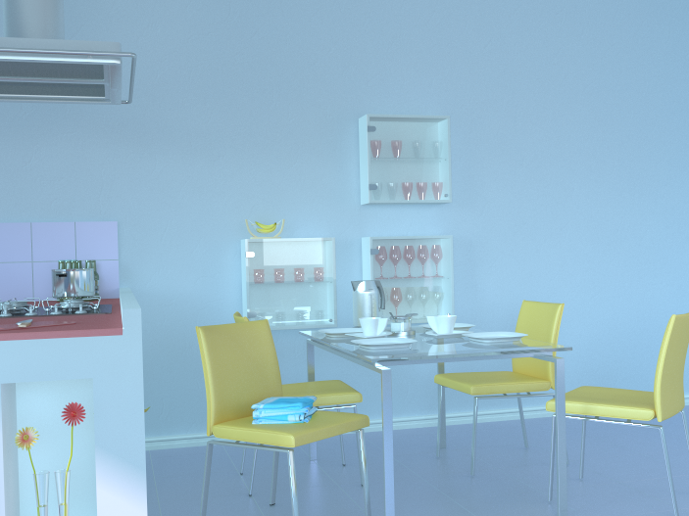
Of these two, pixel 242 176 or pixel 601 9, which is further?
pixel 601 9

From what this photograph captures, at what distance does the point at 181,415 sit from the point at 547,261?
7.03 feet

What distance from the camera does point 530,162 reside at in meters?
4.80

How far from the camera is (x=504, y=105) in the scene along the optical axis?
4.76 m

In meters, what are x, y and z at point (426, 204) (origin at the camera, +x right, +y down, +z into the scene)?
(0.44, -0.29, 4.61)

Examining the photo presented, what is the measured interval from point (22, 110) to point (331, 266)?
64.6 inches

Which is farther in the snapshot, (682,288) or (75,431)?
(682,288)

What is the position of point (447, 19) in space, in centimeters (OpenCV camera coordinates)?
(55, -128, 467)

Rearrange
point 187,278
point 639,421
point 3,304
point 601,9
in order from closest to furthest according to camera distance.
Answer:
1. point 3,304
2. point 187,278
3. point 639,421
4. point 601,9

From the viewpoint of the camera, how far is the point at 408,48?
4618 millimetres

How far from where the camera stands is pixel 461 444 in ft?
13.7

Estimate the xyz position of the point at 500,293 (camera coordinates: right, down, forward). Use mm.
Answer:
(856, 194, 4748)

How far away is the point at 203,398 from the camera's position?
171 inches

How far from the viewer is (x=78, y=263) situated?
399 cm

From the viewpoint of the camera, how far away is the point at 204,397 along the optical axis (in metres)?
4.34

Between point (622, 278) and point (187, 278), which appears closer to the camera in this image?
point (187, 278)

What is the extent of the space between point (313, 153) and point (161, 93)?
0.81 m

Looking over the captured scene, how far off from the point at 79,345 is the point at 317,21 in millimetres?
2680

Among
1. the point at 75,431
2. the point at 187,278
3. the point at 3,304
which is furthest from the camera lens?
the point at 187,278

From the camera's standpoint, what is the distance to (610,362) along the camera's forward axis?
4.92m

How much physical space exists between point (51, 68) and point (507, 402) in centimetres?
297

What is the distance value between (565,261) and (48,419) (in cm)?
312

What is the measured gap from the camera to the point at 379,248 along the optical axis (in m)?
4.41
